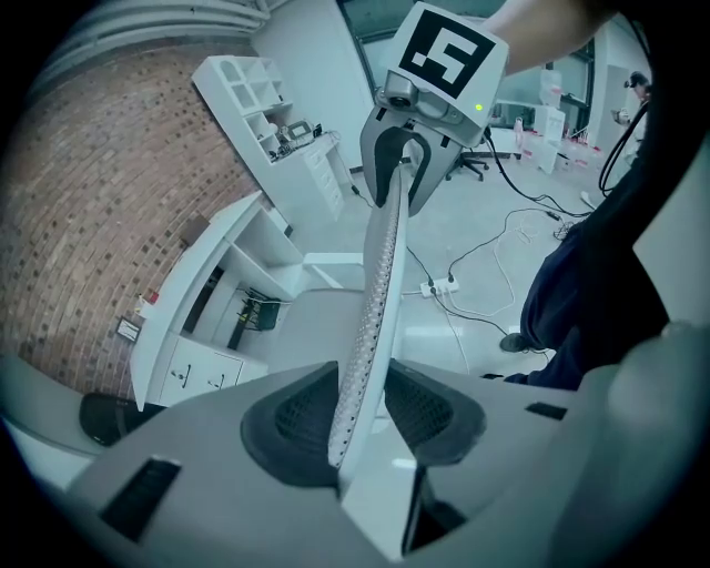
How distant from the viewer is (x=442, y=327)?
81.1 cm

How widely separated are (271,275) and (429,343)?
1.32 meters

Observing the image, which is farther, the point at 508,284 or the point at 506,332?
the point at 508,284

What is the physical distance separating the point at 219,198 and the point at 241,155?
1.501ft

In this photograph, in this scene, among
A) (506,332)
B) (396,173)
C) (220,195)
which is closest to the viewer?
(396,173)

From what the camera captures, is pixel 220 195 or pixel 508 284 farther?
pixel 220 195

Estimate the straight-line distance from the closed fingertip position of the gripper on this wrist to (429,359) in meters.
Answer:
0.80

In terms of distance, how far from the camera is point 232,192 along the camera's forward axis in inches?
45.49

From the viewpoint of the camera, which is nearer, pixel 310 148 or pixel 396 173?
pixel 396 173

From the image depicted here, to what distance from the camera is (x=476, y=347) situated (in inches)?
27.61

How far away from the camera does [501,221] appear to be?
1.04 meters

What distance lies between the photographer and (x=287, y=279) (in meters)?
1.28

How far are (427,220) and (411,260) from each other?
0.44 meters

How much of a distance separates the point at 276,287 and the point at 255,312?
386 millimetres

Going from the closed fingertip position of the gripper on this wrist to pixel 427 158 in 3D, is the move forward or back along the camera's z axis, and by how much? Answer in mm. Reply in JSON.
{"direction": "forward", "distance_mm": 27}

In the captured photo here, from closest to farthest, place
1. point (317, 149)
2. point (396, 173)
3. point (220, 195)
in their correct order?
point (396, 173) → point (220, 195) → point (317, 149)

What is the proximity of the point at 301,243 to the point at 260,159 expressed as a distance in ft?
2.88

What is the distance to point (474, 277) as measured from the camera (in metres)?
0.90

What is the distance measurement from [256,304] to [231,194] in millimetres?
986

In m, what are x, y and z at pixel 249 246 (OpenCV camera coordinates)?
(-0.894, -0.280, 1.226)

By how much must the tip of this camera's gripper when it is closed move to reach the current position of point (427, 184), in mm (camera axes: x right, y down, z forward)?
(64, -152, 40)

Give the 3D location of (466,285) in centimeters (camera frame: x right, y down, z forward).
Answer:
(64.4, 3.0, 88.9)

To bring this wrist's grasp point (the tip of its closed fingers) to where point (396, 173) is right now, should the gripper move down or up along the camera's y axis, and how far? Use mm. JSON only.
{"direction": "up", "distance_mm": 182}

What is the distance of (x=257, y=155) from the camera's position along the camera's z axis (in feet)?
3.66

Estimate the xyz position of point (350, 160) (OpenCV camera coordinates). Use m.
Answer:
(-0.108, -1.725, 2.091)

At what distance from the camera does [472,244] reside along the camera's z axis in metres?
1.02

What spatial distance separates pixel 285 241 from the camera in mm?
1115
